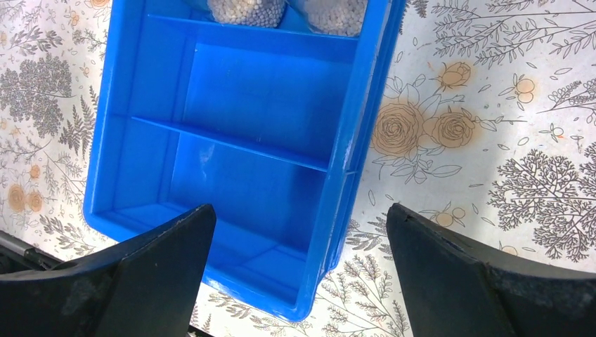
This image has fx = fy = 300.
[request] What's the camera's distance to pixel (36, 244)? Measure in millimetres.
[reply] 402
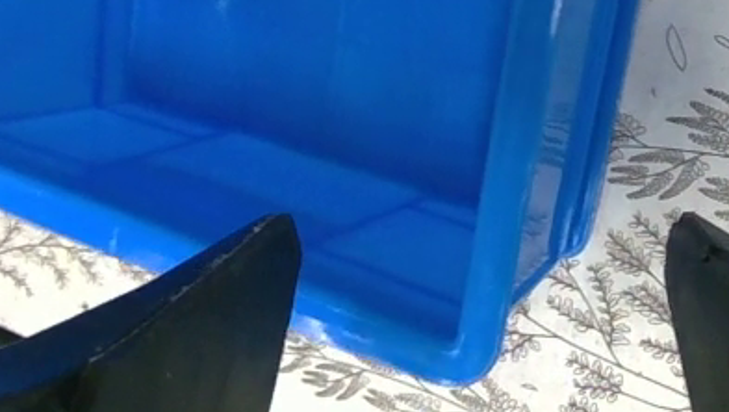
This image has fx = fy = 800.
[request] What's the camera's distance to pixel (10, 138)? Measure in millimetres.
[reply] 262
